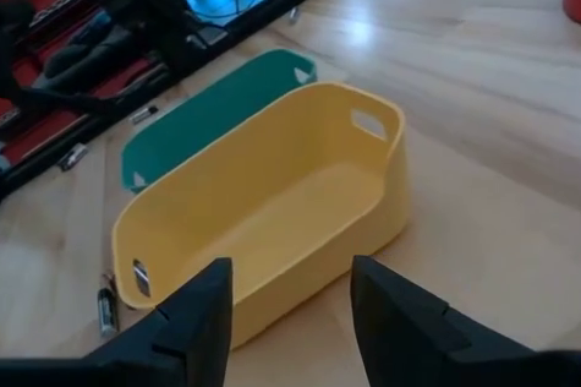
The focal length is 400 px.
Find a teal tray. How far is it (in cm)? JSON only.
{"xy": [277, 71], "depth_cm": 32.9}
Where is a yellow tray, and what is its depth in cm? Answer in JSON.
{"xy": [285, 201], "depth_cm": 26.4}
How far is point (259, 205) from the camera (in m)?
0.265
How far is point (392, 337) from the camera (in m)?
0.078
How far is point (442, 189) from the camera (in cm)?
21.6
